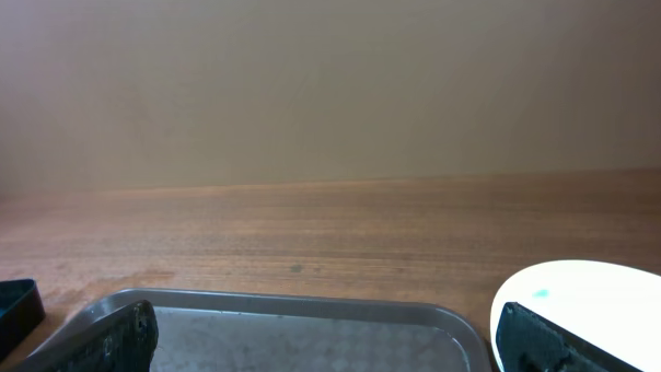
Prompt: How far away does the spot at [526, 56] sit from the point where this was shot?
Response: Looks like 51.0cm.

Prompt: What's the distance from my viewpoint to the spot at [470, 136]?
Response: It's roughly 57.4cm from the lens.

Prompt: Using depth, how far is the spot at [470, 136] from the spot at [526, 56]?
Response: Around 13.7cm, point to point.

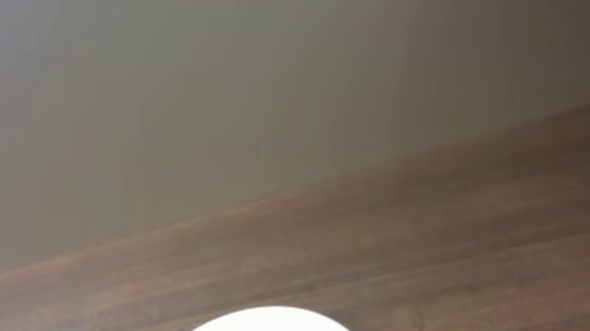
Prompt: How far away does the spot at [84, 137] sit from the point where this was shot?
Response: Looks like 59.3cm.

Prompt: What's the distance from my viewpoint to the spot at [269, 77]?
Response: It's roughly 57.3cm from the lens.

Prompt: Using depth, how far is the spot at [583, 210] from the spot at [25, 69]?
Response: Around 63.0cm, point to point.

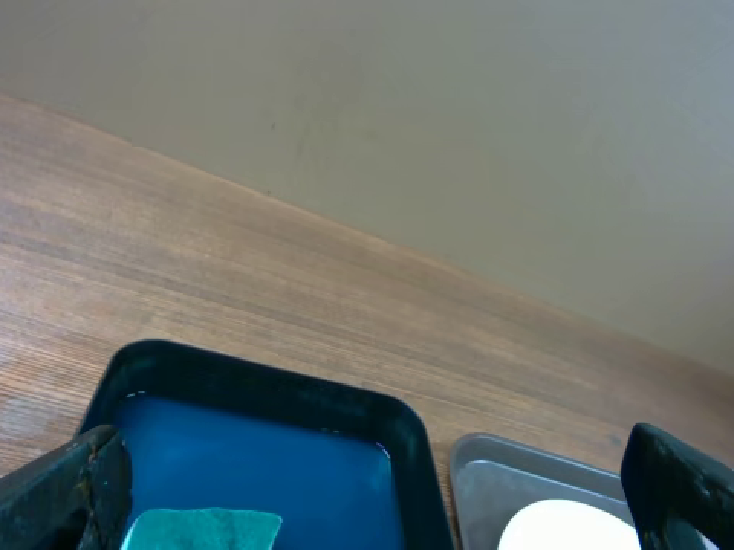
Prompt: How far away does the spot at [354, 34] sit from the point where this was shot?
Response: Looks like 51.5cm.

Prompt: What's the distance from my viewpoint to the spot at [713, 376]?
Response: It's roughly 72.9cm from the lens.

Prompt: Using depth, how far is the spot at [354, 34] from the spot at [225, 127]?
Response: Around 17.6cm, point to point.

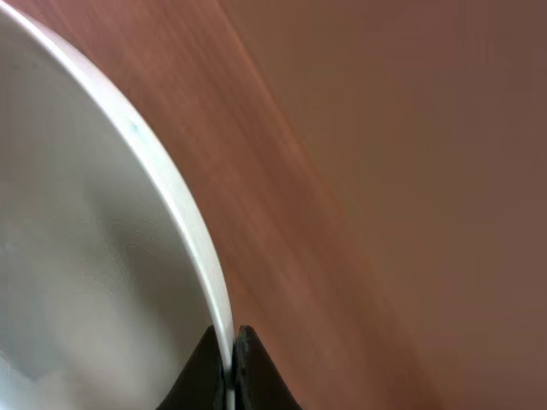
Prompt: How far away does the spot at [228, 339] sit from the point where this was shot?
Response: Looks like 8.0cm.

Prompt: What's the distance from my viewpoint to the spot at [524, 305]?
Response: It's roughly 53.4cm from the lens.

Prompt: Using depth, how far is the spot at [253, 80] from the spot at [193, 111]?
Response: Around 13.1cm, point to point.

